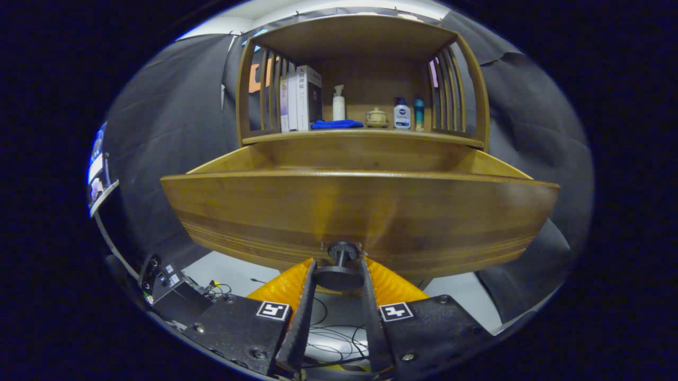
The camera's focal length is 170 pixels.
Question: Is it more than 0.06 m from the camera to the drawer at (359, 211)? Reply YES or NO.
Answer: YES

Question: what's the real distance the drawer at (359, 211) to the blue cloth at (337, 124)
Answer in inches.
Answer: 17.6 in

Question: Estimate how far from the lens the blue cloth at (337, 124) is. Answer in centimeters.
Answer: 48.7 cm

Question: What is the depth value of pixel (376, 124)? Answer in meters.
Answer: 0.522 m

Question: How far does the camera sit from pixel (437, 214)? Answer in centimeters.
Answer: 11.7 cm

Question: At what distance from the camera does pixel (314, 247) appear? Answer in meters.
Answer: 0.147 m

